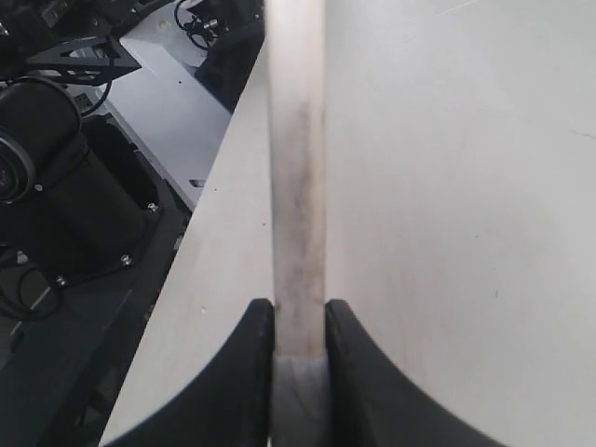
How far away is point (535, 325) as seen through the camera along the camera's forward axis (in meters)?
0.234

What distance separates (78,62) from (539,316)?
1327 mm

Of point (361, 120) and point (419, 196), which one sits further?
point (361, 120)

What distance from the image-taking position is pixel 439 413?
0.232 ft

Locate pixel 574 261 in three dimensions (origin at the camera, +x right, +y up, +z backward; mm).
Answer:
(152, -30, -253)

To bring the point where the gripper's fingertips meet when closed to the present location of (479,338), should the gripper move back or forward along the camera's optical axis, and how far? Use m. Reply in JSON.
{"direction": "forward", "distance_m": 0.121}

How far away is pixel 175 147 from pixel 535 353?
1264mm

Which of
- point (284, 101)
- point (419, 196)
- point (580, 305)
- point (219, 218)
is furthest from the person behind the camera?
point (219, 218)

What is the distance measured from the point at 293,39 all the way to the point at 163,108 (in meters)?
1.304

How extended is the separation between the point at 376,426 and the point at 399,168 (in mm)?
337

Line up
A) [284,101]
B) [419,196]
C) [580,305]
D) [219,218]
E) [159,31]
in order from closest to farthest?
[284,101] < [580,305] < [419,196] < [219,218] < [159,31]

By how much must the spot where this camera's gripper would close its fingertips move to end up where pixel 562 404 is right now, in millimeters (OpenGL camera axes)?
(114, -53, -80)

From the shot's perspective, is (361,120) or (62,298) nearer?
(62,298)

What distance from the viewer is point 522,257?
0.882 ft

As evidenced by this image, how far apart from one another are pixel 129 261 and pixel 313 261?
1.110 ft

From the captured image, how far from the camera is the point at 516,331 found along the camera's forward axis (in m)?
0.236

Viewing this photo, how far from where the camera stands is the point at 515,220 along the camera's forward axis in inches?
11.53

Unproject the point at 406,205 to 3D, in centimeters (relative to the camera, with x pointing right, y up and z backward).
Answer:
(8.3, 0.0, -34.7)

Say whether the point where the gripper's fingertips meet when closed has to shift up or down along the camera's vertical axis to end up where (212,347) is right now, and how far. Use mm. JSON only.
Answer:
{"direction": "down", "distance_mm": 64}

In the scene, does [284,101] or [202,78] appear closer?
[284,101]

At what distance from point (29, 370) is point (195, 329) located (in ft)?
0.547

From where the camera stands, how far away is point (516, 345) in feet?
0.756

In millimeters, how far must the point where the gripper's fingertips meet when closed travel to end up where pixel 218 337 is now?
216

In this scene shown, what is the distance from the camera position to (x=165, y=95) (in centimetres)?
128.3

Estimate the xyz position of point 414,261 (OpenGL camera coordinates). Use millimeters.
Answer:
(77, -36, -301)

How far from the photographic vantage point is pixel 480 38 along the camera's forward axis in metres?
0.514

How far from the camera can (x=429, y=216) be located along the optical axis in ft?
1.074
